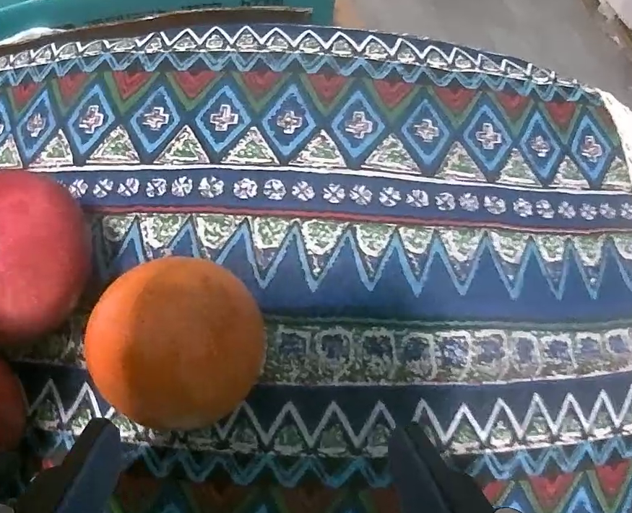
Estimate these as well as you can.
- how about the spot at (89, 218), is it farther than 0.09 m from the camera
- Yes.
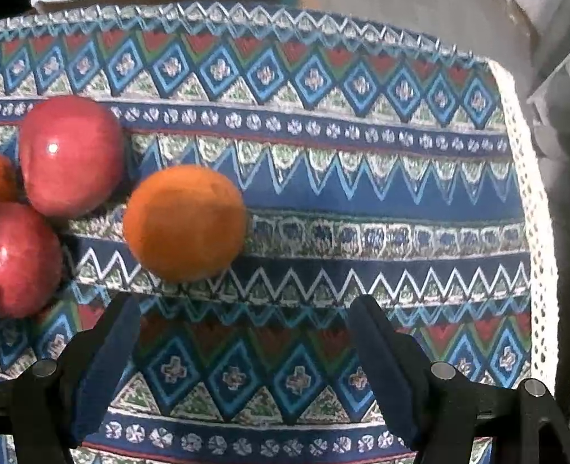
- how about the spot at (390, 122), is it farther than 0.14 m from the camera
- Yes.
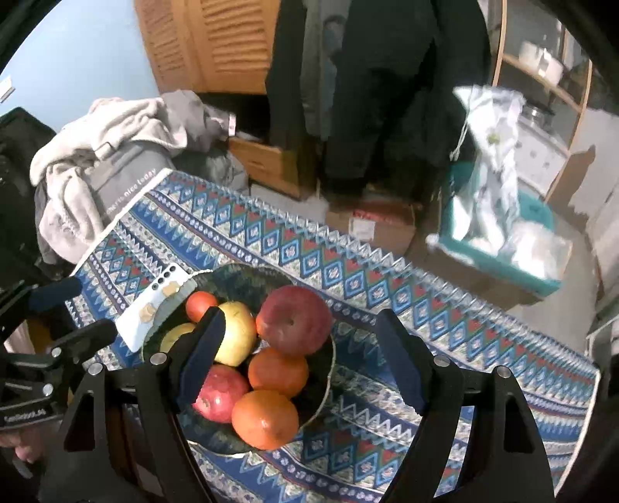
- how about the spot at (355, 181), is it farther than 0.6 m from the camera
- Yes.
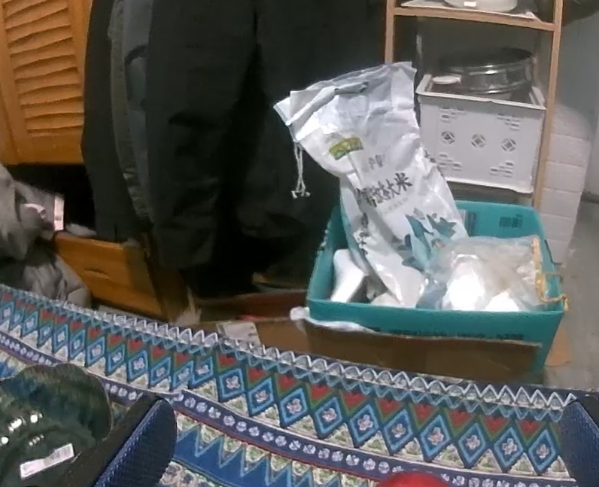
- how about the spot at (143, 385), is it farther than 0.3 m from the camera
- Yes.
